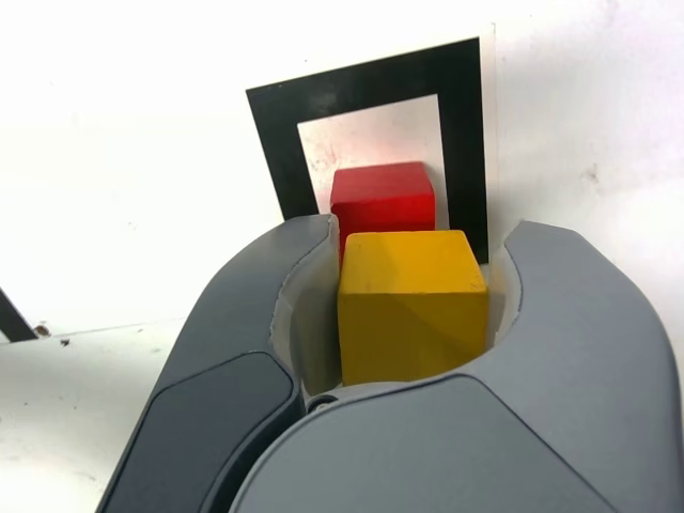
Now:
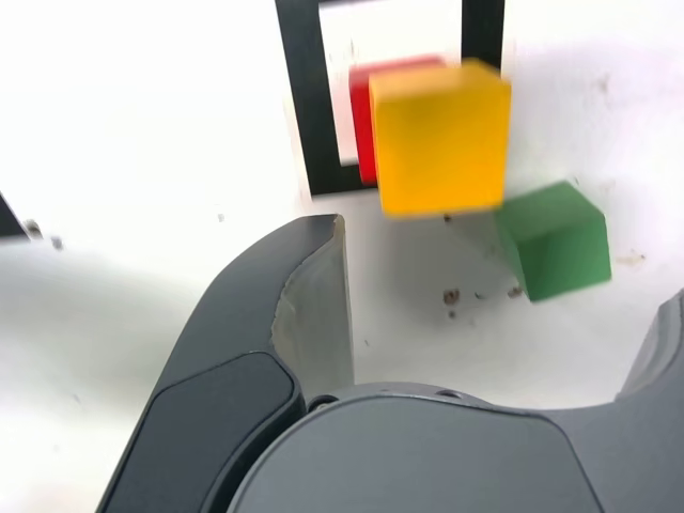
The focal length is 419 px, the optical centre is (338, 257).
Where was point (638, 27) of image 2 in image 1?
[621, 122]
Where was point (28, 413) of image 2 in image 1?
[46, 491]
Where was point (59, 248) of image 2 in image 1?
[67, 345]
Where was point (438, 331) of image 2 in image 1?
hidden
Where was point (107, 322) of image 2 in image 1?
[116, 408]
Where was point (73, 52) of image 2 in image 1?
[68, 176]
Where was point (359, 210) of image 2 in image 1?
hidden
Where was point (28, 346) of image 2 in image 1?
[43, 432]
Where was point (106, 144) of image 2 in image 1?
[104, 253]
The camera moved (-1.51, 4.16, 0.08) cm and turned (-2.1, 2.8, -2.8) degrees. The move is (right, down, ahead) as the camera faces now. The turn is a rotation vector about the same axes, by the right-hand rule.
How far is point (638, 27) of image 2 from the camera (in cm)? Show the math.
Match in image 1: (621, 122)
Lens distortion: small
Without the rotation = (621, 122) rotated by (2.1, -2.8, 2.8) degrees = (602, 123)
Parallax in y = 123 − 27 = 96 px
Pixels from centre = 123 − 257 = -134 px
Depth = (focal length × move down − pixels from centre × move ahead) / parallax = (419 × 4.16 − (-134) × 0.08) / 96 = (1743.04 − (-10.72)) / 96 = 1753.76 / 96 = 18.3 cm
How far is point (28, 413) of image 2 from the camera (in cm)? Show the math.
Match in image 1: (46, 491)
Lens distortion: small
Without the rotation = (46, 491) rotated by (2.1, -2.8, 2.8) degrees = (9, 464)
Parallax in y = 464 − 413 = 51 px
Pixels from centre = 464 − 257 = 207 px
Depth = (focal length × move down − pixels from centre × move ahead) / parallax = (419 × 4.16 − 207 × 0.08) / 51 = (1743.04 − 16.56) / 51 = 1726.48 / 51 = 33.9 cm
